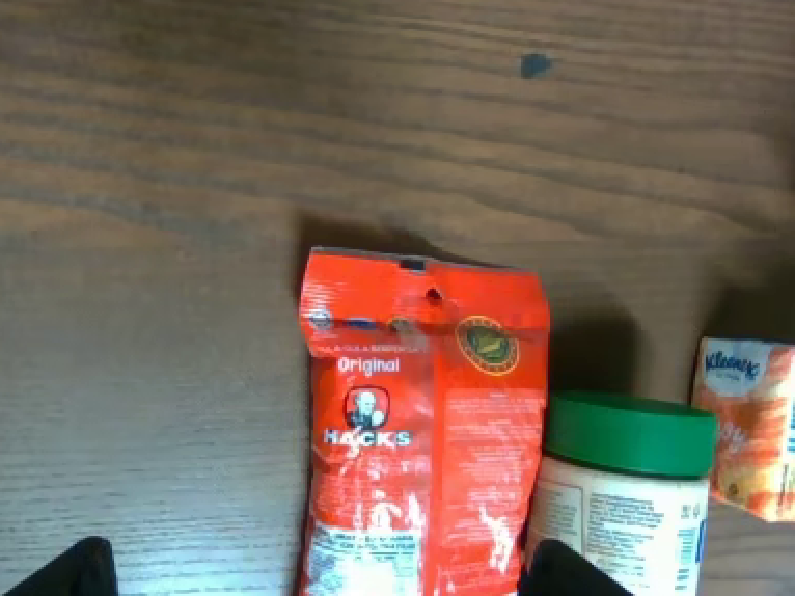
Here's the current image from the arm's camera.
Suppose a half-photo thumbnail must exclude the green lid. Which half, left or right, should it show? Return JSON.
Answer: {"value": "left"}
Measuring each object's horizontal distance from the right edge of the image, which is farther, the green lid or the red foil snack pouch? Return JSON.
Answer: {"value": "the red foil snack pouch"}
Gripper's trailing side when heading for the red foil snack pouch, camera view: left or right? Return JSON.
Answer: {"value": "left"}
